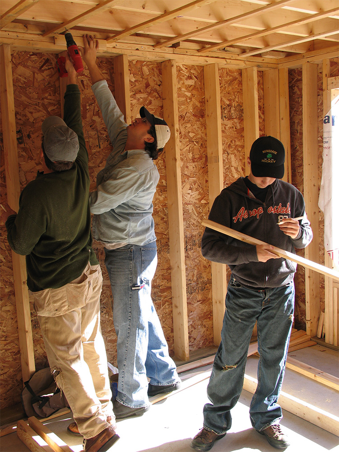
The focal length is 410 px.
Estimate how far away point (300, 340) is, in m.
4.234
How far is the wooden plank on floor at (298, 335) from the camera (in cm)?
437.5
